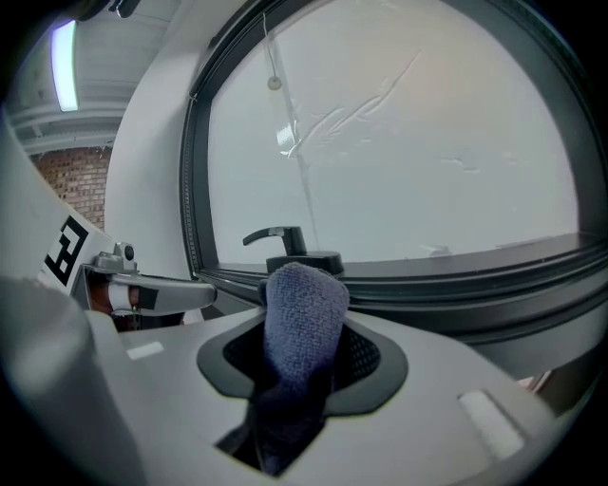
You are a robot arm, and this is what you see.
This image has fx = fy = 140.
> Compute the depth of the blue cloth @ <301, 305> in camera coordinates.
roughly 2.6 inches
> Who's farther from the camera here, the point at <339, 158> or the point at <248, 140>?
the point at <248, 140>
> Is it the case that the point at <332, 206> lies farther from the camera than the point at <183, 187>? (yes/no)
no
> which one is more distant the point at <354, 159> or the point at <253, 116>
the point at <253, 116>
